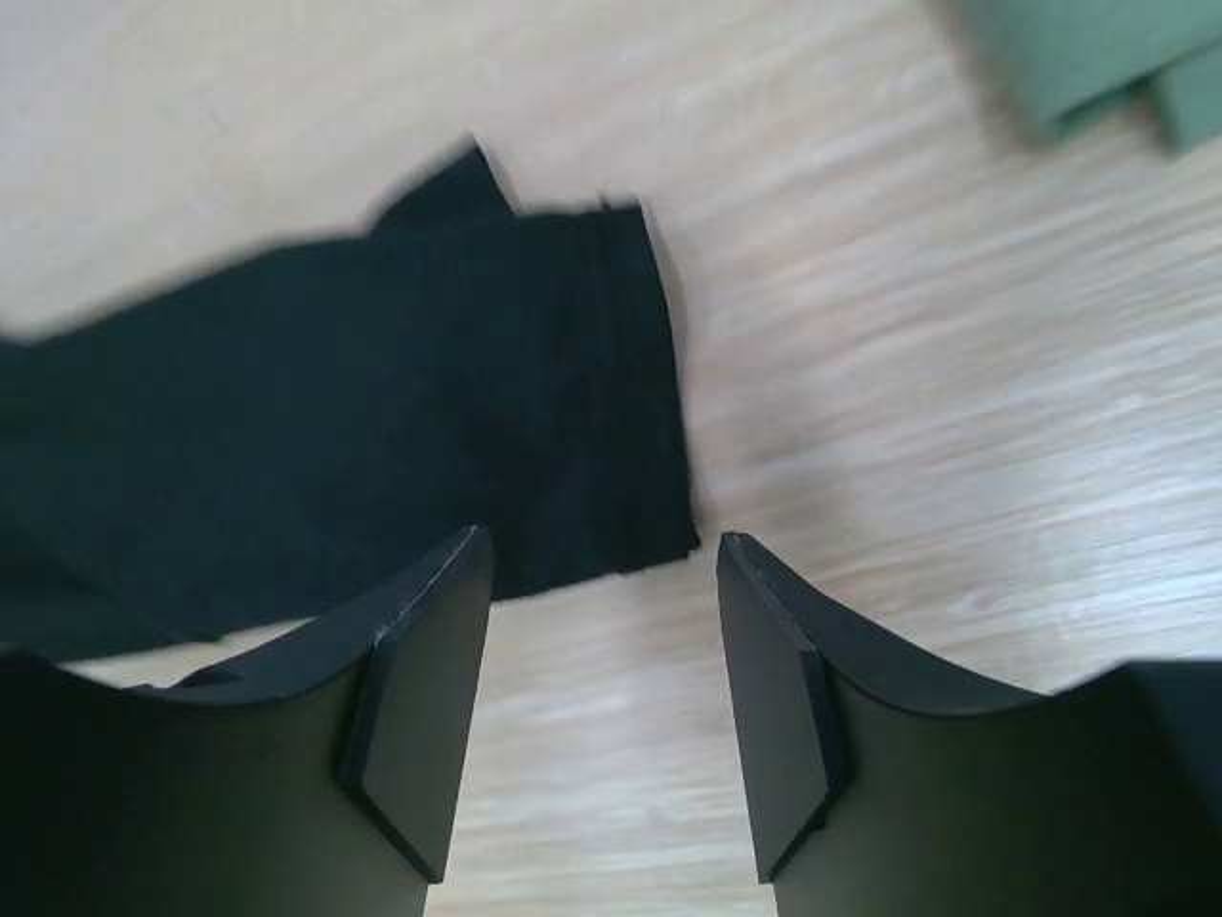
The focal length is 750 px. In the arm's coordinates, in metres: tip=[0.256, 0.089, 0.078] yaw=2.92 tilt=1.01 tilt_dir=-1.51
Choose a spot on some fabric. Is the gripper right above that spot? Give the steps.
Fabric: at (239, 449)
Where the gripper would land: (700, 539)
Error right in the image ≈ -0.171 m
Error up in the image ≈ 0.030 m
Image right, in the arm's axes = (cos(yaw), sin(yaw)) = (cos(2.92), sin(2.92)) = (-0.976, 0.220)
Image up, in the arm's axes = (-sin(yaw), cos(yaw)) = (-0.220, -0.976)
Move = error right · image right + error up · image up = -0.171 · (-0.976, 0.220) + 0.030 · (-0.220, -0.976) = (0.160, -0.067) m
Goal = tip + move = (0.256, 0.089) + (0.160, -0.067) = (0.416, 0.022) m
Length of the move = √(0.160² + (-0.067)²) = 0.173 m
Lined up (within 0.02 m)? 0.173 ≥ 0.02, so no
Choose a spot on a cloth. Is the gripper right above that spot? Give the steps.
Cloth: at (1075, 58)
Where the gripper would land: (700, 539)
Error right in the image ≈ 0.091 m
Error up in the image ≈ 0.102 m
Image right, in the arm's axes = (cos(yaw), sin(yaw)) = (cos(2.92), sin(2.92)) = (-0.976, 0.220)
Image up, in the arm's axes = (-sin(yaw), cos(yaw)) = (-0.220, -0.976)
Move = error right · image right + error up · image up = 0.091 · (-0.976, 0.220) + 0.102 · (-0.220, -0.976) = (-0.111, -0.080) m
Goal = tip + move = (0.256, 0.089) + (-0.111, -0.080) = (0.145, 0.009) m
Length of the move = √((-0.111)² + (-0.080)²) = 0.137 m
Lined up (within 0.02 m)? 0.137 ≥ 0.02, so no
